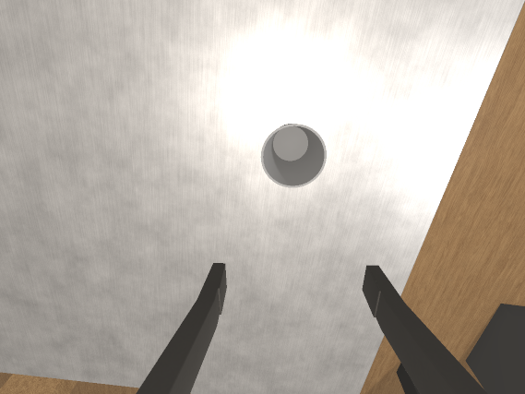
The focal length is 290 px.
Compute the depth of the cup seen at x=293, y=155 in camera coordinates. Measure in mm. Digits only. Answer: 466
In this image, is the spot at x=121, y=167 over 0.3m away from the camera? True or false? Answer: true
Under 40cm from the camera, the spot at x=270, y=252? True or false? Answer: false
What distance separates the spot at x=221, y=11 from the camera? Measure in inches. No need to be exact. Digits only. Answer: 16
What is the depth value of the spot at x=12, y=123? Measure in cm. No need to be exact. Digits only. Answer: 47
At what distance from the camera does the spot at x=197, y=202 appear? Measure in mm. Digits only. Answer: 509
